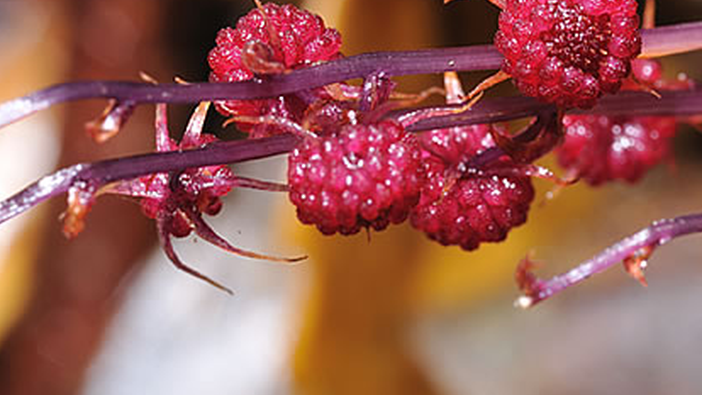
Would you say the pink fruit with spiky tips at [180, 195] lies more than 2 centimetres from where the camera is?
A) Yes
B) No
A) Yes
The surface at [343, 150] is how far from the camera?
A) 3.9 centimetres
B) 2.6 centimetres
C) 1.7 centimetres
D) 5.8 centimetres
A) 3.9 centimetres
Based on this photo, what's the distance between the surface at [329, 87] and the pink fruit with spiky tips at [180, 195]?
0.4 centimetres.
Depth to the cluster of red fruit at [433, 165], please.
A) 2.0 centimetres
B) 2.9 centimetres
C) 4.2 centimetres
C) 4.2 centimetres
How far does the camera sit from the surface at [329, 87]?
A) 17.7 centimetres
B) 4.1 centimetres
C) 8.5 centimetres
B) 4.1 centimetres
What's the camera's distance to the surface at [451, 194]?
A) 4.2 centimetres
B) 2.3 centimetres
A) 4.2 centimetres
